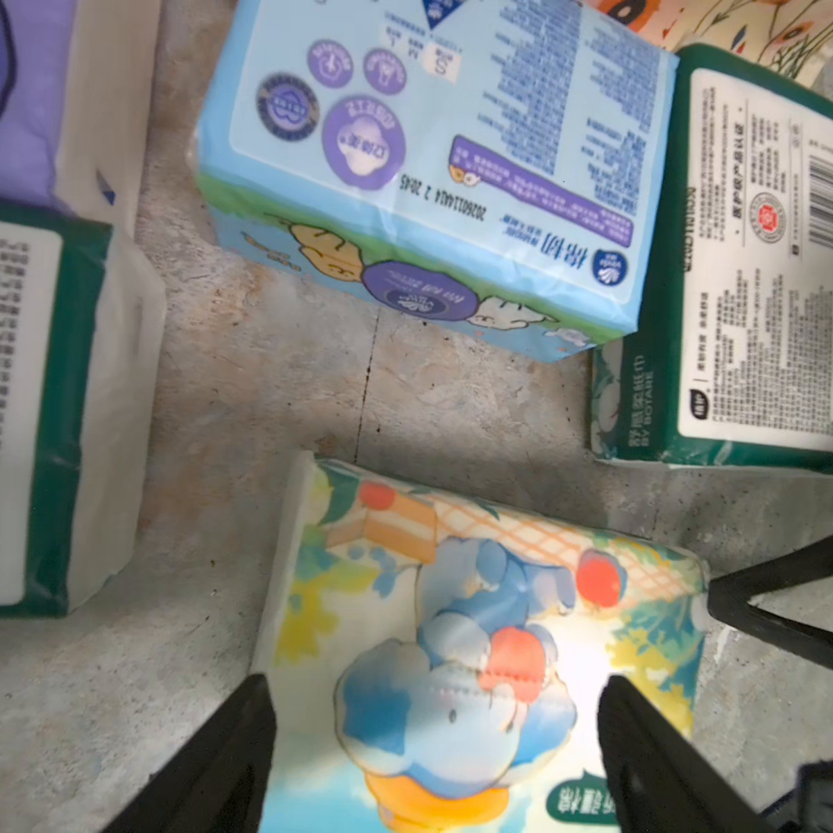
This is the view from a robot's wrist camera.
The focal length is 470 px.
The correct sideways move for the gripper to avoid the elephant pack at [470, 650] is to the left.
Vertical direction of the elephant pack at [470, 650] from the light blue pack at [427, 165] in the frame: down
